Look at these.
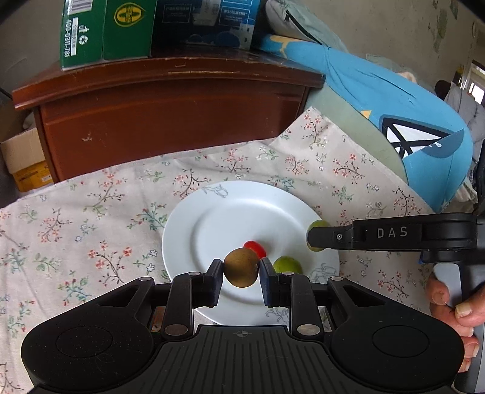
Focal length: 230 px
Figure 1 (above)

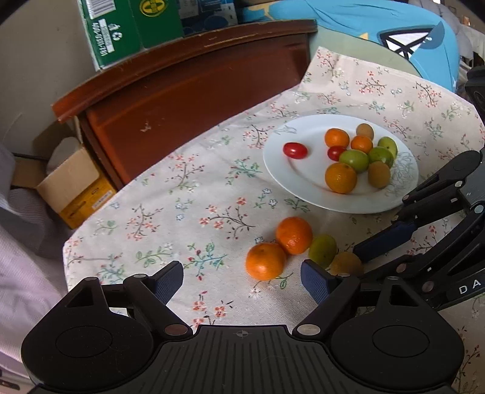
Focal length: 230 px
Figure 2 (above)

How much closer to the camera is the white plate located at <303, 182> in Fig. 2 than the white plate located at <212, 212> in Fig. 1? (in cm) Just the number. 3.9
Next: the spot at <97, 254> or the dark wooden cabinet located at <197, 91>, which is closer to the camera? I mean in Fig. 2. spot at <97, 254>
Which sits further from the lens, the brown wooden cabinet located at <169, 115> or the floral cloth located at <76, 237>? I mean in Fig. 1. brown wooden cabinet
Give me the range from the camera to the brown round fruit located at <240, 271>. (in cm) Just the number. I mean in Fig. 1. 13.8
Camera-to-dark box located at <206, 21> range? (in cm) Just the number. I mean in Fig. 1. 37.0
